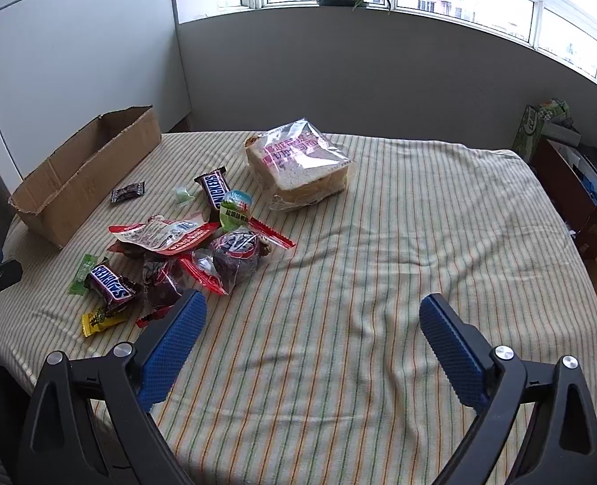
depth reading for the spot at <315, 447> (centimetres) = 12.9
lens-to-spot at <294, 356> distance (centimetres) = 17.0
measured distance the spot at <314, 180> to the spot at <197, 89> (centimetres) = 72.6
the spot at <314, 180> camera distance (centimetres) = 24.7
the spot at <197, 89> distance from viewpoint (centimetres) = 73.0
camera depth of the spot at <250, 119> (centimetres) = 78.9
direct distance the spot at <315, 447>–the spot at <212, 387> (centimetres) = 7.6
